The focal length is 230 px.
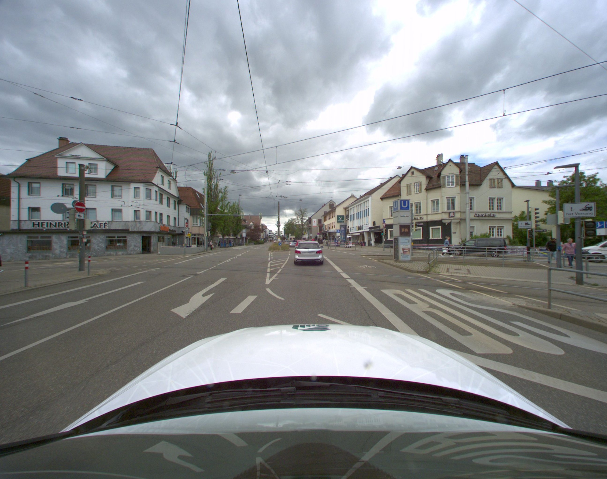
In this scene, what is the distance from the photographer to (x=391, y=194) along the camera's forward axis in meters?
38.2

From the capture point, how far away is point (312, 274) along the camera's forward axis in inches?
410

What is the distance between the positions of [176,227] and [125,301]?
131 ft

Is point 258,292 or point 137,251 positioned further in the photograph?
point 137,251

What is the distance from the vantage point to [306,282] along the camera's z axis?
8.38 m

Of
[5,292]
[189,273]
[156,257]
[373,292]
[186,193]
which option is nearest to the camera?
[373,292]

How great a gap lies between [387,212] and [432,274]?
30896 millimetres

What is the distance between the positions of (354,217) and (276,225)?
78.6 ft

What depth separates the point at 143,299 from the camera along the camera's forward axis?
631 cm

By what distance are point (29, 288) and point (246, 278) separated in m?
7.53

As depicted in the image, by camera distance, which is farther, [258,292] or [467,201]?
[467,201]

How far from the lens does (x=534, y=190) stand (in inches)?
1442

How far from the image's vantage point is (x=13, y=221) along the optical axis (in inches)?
1063

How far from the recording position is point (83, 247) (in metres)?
28.5

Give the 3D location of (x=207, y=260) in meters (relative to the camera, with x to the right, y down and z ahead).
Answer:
(-8.53, 1.87, 19.34)

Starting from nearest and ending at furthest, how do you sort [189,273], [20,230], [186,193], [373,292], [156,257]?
[373,292], [189,273], [156,257], [20,230], [186,193]

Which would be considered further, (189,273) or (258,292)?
(189,273)

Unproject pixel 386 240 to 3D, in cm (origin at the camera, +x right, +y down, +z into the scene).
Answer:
(1352, 40, 3916)

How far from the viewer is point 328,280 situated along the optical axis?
8.84 m

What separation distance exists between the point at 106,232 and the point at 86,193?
5543 millimetres

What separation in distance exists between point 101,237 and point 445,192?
4530 centimetres

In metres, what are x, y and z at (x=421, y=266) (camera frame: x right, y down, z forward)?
(5.93, 1.44, 11.79)

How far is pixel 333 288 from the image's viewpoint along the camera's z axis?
726cm
